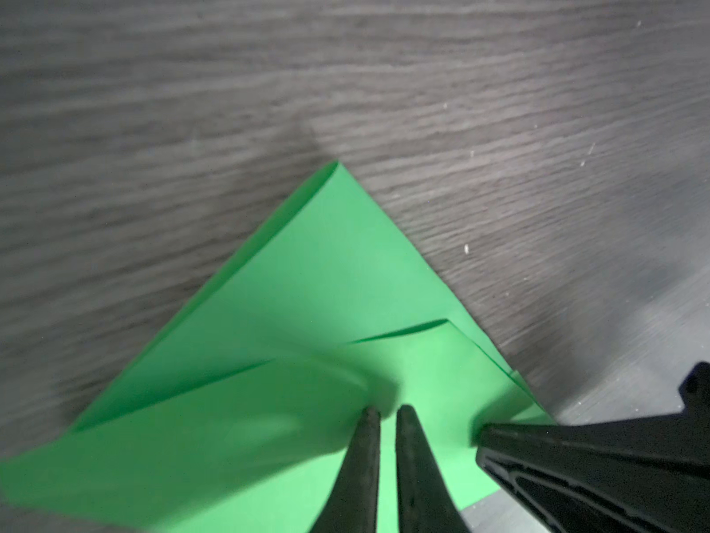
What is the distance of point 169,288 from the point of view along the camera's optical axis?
0.221ft

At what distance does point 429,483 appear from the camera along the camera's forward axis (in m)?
0.064

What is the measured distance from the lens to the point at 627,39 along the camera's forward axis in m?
0.089

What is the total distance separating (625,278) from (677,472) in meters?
0.078

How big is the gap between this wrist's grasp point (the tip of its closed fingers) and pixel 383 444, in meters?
0.011

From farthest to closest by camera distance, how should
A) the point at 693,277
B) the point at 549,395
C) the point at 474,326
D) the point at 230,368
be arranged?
the point at 693,277 → the point at 549,395 → the point at 474,326 → the point at 230,368

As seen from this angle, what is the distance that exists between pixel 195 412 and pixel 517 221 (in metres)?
0.106

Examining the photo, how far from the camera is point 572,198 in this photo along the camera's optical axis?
10.2 centimetres

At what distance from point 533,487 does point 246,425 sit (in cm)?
10.6

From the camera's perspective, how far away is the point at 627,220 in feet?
0.385

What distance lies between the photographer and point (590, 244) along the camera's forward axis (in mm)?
113

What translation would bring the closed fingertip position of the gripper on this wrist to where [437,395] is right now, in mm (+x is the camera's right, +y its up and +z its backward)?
(20, 6, -7)

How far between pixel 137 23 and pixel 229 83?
0.015 metres

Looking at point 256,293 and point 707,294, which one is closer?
point 256,293

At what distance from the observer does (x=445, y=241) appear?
88mm

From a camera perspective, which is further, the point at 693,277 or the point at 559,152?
the point at 693,277

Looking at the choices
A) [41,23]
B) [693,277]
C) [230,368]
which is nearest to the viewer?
[41,23]

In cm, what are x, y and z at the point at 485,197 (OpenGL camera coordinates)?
(4.1, 2.0, -8.8)

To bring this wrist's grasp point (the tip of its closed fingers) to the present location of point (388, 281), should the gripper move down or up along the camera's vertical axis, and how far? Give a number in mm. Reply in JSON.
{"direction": "up", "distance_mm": 44}

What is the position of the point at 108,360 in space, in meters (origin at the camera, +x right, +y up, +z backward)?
(-0.051, -0.018, -0.068)

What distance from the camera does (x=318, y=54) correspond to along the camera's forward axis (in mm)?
62

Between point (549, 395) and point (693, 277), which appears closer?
point (549, 395)

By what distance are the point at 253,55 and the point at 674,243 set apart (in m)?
0.204

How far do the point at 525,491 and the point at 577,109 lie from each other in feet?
0.427

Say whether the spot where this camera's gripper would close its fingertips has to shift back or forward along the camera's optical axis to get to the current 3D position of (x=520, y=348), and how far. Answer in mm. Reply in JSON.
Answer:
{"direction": "forward", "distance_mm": 22}

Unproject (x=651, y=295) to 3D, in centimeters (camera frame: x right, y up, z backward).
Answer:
(15.9, -1.5, -14.4)

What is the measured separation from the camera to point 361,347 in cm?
8.5
